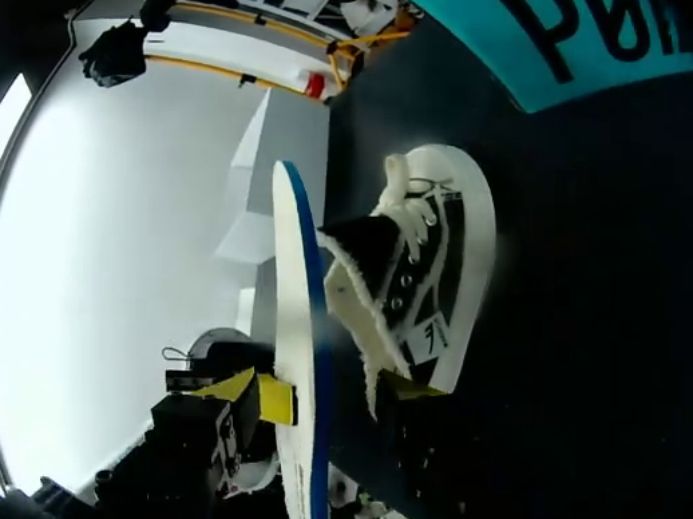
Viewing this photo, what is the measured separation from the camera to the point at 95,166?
3.730ft

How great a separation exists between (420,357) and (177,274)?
157.9 centimetres

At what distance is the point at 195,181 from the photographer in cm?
150.9

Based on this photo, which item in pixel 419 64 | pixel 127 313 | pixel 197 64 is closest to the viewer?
pixel 419 64

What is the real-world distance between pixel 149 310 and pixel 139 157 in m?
0.941

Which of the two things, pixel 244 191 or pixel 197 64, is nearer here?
pixel 244 191

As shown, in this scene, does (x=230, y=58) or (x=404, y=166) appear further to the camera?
(x=230, y=58)

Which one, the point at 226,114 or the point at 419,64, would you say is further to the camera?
the point at 226,114

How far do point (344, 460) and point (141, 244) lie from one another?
1.560 m

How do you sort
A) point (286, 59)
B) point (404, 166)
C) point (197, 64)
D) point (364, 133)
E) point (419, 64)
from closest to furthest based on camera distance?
point (404, 166) → point (419, 64) → point (364, 133) → point (197, 64) → point (286, 59)

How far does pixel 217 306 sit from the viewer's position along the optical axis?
1.519 metres

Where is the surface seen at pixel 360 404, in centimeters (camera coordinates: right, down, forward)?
(2.1, 18.3, 32.6)

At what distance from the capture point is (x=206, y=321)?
58.06 inches

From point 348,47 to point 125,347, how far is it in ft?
8.585

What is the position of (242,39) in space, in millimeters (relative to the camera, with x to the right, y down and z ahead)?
(-709, -1651, 1521)

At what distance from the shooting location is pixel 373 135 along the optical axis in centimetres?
40.4

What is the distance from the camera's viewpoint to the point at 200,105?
5.040 ft

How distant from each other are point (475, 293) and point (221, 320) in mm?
1591

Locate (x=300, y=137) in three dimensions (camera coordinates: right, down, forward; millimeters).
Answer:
(-84, -235, 502)

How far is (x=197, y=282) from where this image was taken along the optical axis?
4.822 ft

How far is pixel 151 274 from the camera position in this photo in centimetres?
132.0

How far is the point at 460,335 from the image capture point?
0.677 feet

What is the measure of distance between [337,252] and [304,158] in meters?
0.378
